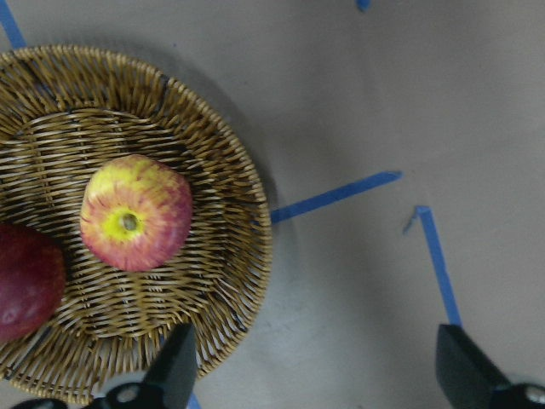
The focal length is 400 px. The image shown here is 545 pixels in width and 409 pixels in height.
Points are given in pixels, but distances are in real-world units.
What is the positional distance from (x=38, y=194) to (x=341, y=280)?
250 mm

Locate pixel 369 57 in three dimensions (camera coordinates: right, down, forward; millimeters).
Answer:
(68, -112, 302)

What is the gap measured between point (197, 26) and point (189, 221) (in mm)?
143

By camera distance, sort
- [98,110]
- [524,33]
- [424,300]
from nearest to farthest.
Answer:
[98,110] → [524,33] → [424,300]

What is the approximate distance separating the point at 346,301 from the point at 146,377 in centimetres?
26.5

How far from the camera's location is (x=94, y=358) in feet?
1.010

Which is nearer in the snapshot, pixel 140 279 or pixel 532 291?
pixel 140 279

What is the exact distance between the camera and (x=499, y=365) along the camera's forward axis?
0.382 meters

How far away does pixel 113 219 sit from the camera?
0.822ft

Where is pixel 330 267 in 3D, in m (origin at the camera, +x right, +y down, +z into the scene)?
(0.044, 0.054, 0.345)

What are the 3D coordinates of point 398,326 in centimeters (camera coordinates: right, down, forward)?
(10.9, 11.2, 36.3)

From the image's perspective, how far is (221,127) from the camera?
267mm

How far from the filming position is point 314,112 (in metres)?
0.311

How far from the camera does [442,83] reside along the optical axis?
310 millimetres

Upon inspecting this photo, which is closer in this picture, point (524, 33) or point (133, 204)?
point (133, 204)

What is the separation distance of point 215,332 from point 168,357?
19.4cm

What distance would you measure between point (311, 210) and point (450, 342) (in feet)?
0.684

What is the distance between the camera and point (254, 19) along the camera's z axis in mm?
291

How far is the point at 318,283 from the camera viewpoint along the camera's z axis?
0.348 m

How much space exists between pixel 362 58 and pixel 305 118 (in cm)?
6.2

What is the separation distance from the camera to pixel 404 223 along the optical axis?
33.8cm

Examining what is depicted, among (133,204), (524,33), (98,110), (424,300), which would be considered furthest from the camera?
(424,300)
